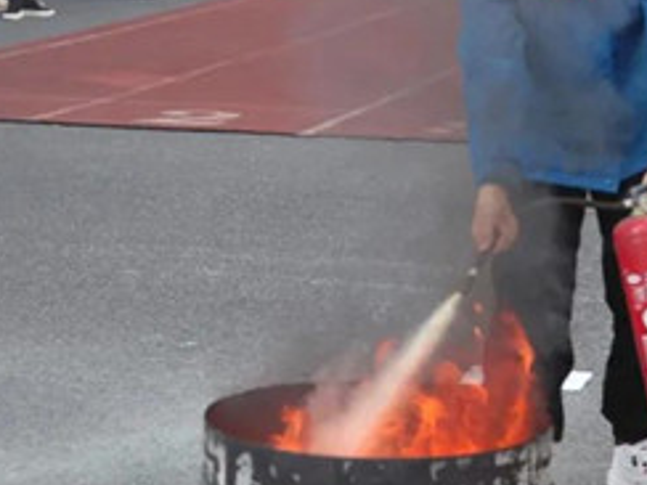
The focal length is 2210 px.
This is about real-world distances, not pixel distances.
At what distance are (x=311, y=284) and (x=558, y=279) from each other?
9.19 feet

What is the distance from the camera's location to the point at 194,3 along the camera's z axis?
63.2 ft

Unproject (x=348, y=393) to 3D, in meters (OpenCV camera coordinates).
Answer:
(0.05, 0.31, 4.53)

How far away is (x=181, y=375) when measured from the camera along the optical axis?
6.71 metres

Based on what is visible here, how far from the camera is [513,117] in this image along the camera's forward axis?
5.02 m

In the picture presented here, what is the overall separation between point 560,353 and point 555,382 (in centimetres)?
7

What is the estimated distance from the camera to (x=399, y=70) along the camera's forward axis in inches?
579

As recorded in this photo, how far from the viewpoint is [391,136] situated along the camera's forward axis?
11668 millimetres

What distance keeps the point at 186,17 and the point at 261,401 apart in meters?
13.8

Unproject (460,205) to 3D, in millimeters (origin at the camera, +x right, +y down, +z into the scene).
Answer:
(398, -108, 6432)

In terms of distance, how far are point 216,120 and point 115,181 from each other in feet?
6.78

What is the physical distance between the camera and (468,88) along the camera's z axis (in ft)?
16.4

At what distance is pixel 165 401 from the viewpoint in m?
6.40

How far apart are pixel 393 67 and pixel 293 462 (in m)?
11.1

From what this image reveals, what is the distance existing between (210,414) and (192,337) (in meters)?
2.84

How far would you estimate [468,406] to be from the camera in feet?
14.8

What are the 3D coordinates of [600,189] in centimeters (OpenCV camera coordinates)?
(64, -12, 510)

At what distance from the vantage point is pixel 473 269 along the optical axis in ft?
16.9
